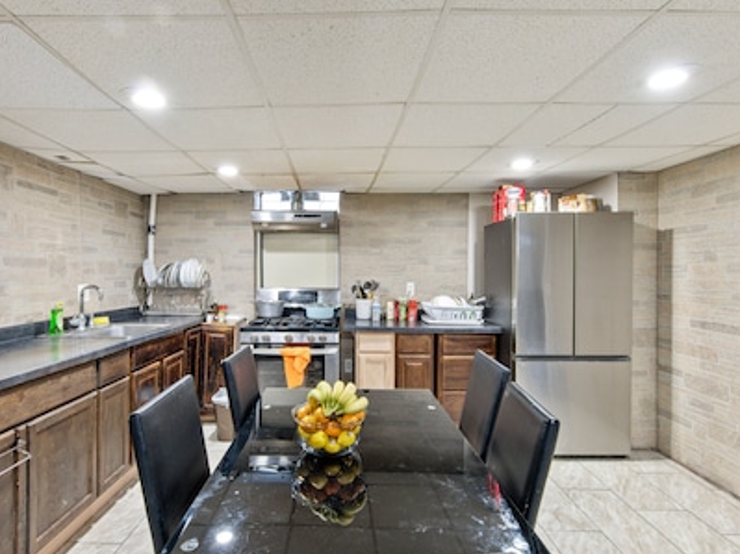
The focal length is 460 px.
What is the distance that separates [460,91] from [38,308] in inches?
118

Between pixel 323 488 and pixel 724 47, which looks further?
pixel 724 47

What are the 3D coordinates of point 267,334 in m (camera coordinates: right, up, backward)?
(-0.92, -0.50, -4.09)

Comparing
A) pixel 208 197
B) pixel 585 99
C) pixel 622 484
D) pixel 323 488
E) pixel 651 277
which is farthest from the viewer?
pixel 208 197

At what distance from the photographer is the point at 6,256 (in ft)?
9.03

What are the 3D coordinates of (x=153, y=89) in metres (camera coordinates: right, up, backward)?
(-0.94, 0.81, -1.92)

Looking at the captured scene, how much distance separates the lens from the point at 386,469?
1.50m

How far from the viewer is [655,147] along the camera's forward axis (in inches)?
118

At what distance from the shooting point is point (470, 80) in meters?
1.89

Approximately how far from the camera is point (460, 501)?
1.31 m

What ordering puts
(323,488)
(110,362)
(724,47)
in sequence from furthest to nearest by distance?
(110,362) → (724,47) → (323,488)

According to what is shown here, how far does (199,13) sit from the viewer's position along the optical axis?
136 centimetres

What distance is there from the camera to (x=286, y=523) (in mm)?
1166

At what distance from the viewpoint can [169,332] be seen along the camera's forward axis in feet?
11.2

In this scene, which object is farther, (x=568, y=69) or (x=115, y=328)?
(x=115, y=328)

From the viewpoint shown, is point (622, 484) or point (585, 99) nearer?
point (585, 99)

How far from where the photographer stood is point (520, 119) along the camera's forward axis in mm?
2416

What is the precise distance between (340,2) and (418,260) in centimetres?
354

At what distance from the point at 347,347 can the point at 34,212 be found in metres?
2.70

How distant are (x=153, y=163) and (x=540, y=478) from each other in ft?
10.3

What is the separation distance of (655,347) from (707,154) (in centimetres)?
150

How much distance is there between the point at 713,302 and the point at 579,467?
1.46m

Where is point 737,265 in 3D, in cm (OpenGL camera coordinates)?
(230, 8, -302)
